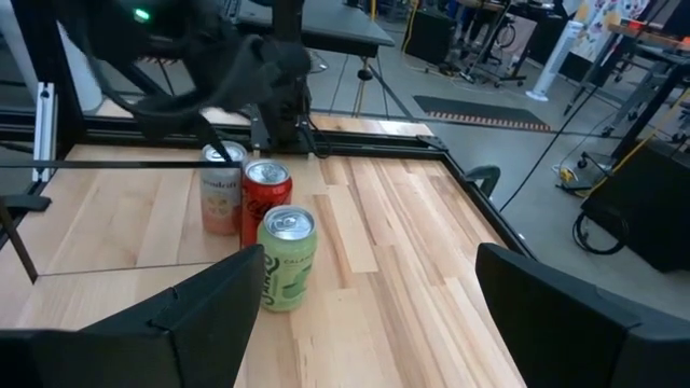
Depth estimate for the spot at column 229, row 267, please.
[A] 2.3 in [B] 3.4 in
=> B
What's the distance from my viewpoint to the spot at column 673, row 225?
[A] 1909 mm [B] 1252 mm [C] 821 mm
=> A
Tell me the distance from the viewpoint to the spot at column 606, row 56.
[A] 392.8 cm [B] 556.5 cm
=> A
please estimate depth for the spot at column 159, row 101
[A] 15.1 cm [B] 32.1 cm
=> B
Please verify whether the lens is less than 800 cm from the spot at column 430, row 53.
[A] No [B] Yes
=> B
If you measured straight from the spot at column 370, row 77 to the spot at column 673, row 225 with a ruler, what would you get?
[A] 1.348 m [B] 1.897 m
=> B
